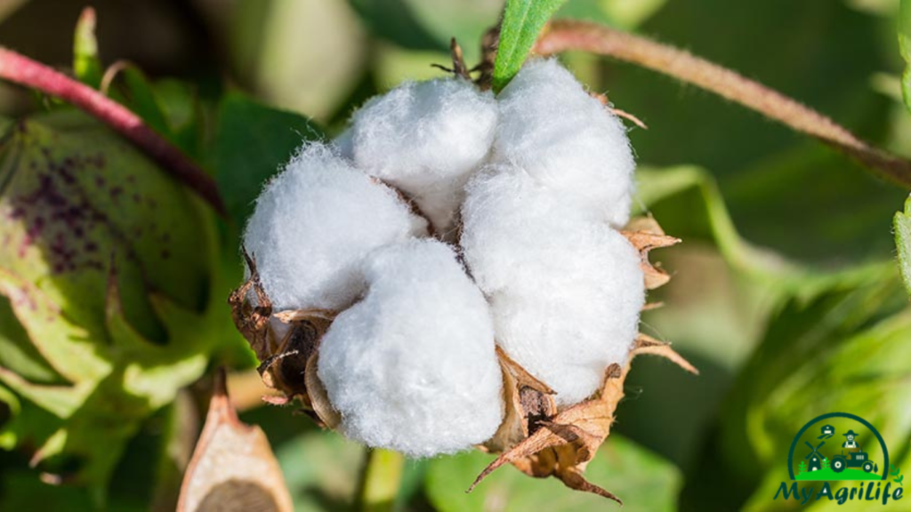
Question: How far is the green leaf at (552, 494) from where the picture was taken?
A. 33.2 cm
B. 22.7 cm
Answer: A

